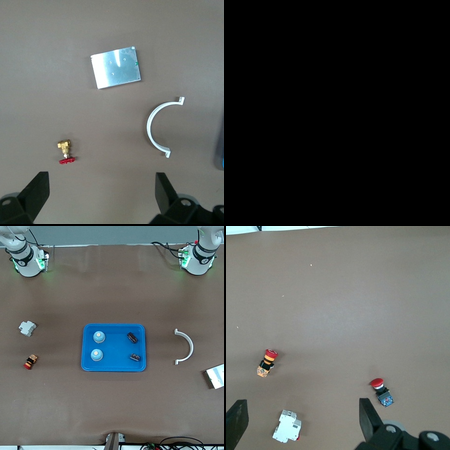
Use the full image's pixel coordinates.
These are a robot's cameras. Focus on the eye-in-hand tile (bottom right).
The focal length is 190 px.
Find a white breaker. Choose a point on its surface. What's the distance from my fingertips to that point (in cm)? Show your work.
Where the fingertips would meet: pixel (303, 402), depth ≈ 16.4 cm
White breaker: pixel (286, 426), depth ≈ 53.9 cm
Forward = object depth − fingertip depth = 53.9 − 16.4 = 37.5 cm
Right of the fingertips ≈ -7.1 cm
Down from the fingertips ≈ 20.6 cm
Total distance = √(forward² + right² + down²) = √(37.5² + (-7.1)² + 20.6²) = 43.4 cm
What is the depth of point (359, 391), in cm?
58.0
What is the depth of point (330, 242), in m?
0.582
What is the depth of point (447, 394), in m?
0.585
